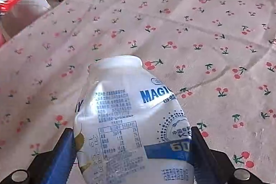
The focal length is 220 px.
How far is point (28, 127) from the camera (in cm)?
18.9
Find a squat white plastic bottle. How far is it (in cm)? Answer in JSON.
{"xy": [132, 144], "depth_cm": 9.3}
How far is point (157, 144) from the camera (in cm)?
9.4
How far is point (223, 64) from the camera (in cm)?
20.7
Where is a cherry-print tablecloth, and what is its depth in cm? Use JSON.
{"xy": [275, 69], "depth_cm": 19.1}
